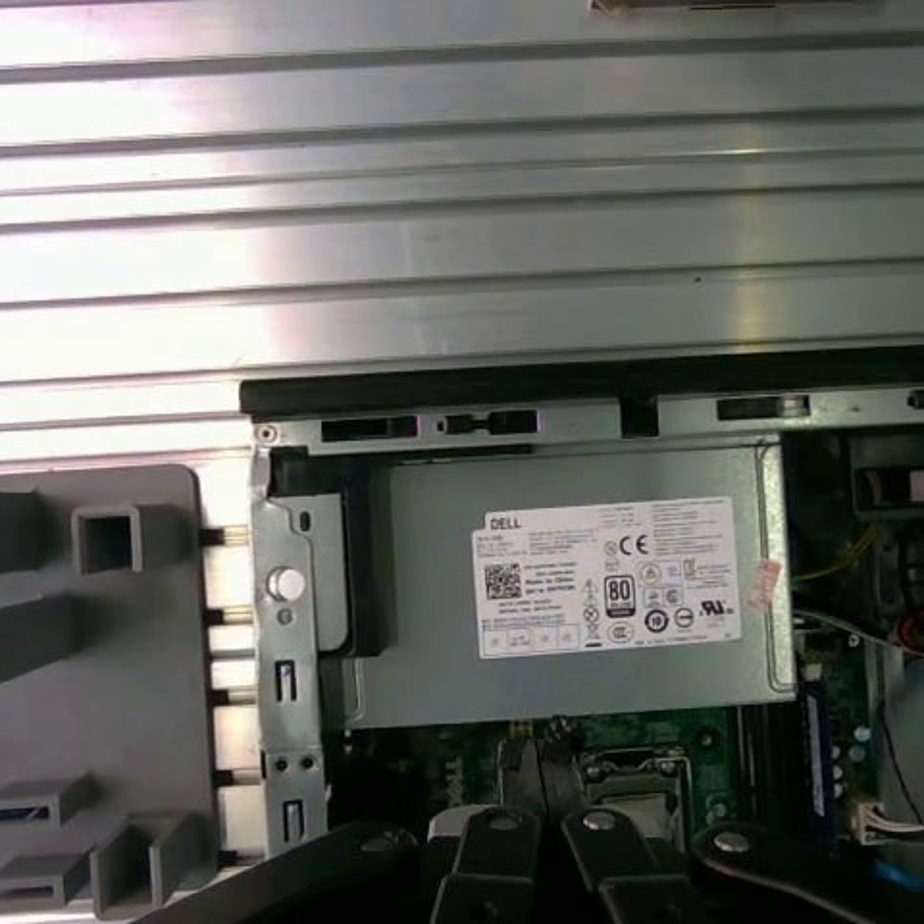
Question: Let's figure out how wide the power-supply box @ <588, 580> is. (Unit: metres) Tell me briefly.
Answer: Approximately 0.077 metres.

Question: How long would a straight line from the grey fixture @ <51, 674> to the power-supply box @ <588, 580> be (metres)? Tell me briefly.
Answer: About 0.289 metres apart.

Question: Estimate the camera's range to the grey fixture @ <51, 674>. (Unit: metres) Tell me briefly.
Answer: Close to 0.365 metres.

Question: The power-supply box @ <588, 580>, length end to end (metres)? Tell me briefly.
Answer: It's 0.115 metres long.

